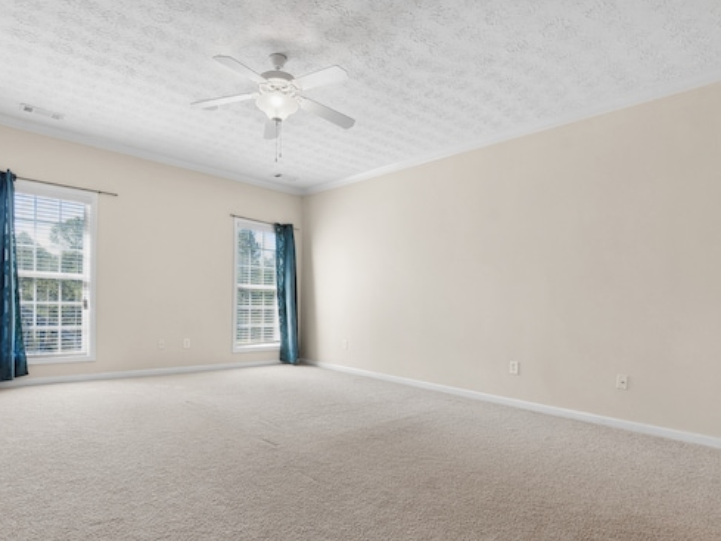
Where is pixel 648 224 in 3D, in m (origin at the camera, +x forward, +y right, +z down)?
(3.65, 2.32, -0.36)

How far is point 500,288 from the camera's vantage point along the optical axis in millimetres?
4515

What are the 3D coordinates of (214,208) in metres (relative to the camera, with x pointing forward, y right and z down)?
(5.87, -2.06, -0.86)

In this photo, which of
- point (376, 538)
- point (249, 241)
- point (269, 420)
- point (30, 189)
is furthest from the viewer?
point (249, 241)

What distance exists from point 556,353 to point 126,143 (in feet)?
17.1

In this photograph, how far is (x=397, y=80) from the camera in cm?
349

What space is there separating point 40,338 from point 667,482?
5607 mm

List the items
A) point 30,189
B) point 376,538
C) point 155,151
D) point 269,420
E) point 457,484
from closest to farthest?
1. point 376,538
2. point 457,484
3. point 269,420
4. point 30,189
5. point 155,151

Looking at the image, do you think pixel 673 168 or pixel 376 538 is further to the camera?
pixel 673 168

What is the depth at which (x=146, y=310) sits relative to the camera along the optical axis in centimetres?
515

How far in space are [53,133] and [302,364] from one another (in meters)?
4.36

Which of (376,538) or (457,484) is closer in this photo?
(376,538)

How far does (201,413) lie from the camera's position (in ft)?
11.6

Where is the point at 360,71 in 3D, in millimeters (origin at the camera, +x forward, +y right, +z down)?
(3342, -12, -1529)

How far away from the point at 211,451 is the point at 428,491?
1.39m

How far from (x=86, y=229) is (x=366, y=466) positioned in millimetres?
4278

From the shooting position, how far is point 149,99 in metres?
3.77

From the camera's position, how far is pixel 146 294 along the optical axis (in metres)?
5.15

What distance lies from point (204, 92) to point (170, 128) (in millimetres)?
1093

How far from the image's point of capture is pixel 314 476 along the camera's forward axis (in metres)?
2.35

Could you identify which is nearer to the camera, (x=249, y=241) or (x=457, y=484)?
(x=457, y=484)

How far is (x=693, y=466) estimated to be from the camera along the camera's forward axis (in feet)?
9.27

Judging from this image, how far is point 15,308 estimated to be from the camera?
4110mm
